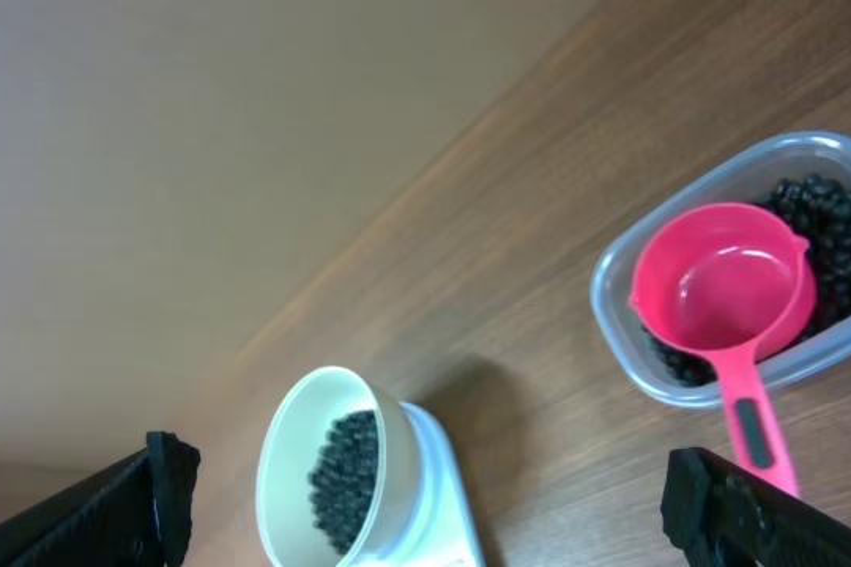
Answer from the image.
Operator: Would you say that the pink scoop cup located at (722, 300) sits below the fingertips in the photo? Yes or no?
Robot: No
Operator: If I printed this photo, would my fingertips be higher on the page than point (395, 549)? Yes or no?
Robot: Yes
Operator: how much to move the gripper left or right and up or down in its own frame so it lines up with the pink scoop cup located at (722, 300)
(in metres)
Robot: 0.176 metres right; 0.067 metres down
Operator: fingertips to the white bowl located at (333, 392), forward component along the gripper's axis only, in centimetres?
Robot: About 31.8 centimetres
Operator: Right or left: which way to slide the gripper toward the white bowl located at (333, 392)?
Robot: Left
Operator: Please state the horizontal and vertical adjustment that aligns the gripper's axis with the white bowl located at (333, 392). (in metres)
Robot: 0.093 metres left; 0.220 metres down
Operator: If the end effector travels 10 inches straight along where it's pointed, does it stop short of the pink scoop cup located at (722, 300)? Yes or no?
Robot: No
